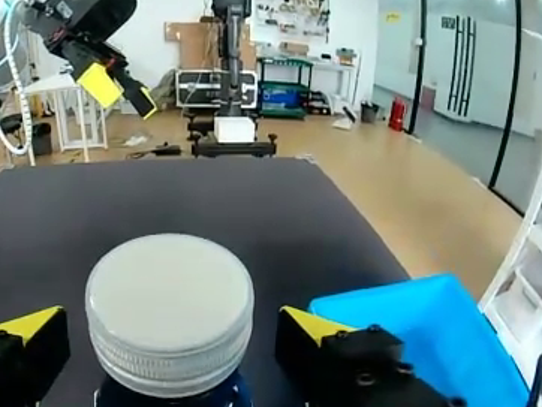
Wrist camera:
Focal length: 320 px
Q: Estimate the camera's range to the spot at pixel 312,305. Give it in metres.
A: 0.233 metres
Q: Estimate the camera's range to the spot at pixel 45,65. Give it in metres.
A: 3.080 metres
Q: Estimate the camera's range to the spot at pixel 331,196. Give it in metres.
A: 0.548 metres
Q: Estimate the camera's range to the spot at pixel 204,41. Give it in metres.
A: 3.481 metres
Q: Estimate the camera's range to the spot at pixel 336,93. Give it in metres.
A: 4.641 metres
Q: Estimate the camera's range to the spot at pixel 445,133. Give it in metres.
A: 3.564 metres
